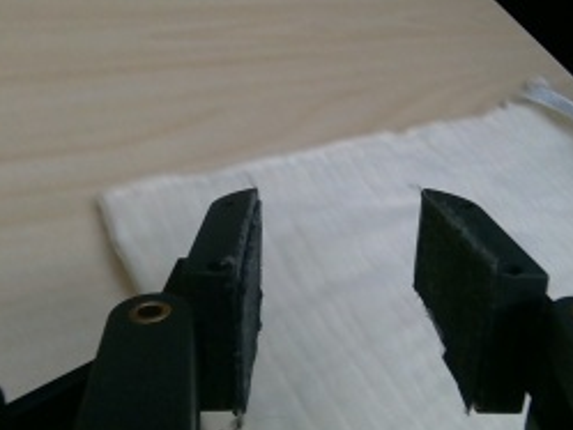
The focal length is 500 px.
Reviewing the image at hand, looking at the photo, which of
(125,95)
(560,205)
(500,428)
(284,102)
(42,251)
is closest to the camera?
(42,251)

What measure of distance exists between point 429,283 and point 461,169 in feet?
0.550

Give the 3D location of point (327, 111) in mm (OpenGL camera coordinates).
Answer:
(20, 50, -237)

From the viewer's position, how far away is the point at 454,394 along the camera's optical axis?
17.2 centimetres

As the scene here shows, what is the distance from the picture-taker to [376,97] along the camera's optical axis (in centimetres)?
25.9

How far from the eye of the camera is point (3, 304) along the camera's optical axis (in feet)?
0.451

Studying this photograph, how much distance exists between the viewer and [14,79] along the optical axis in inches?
7.19

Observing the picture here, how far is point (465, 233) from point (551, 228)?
7.62 inches

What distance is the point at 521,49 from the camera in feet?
1.193

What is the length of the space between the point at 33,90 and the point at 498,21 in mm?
340

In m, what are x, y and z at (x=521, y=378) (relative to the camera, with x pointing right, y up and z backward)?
(0.036, -0.025, -0.076)

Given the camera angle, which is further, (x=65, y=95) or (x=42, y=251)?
(x=65, y=95)

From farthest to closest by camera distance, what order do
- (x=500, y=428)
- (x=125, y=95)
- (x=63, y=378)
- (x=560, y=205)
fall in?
(x=560, y=205) → (x=125, y=95) → (x=500, y=428) → (x=63, y=378)

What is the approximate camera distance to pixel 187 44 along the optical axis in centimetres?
22.9

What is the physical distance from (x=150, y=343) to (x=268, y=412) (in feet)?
0.306

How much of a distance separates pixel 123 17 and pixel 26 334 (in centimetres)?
15.1

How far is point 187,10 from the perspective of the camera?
244 mm

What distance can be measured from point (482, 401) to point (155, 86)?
0.174 metres

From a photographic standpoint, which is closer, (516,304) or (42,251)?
(516,304)

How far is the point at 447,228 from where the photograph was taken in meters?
0.090

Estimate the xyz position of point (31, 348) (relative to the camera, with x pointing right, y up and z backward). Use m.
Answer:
(-0.067, -0.035, -0.134)

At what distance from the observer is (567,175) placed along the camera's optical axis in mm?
284

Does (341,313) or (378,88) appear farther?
(378,88)
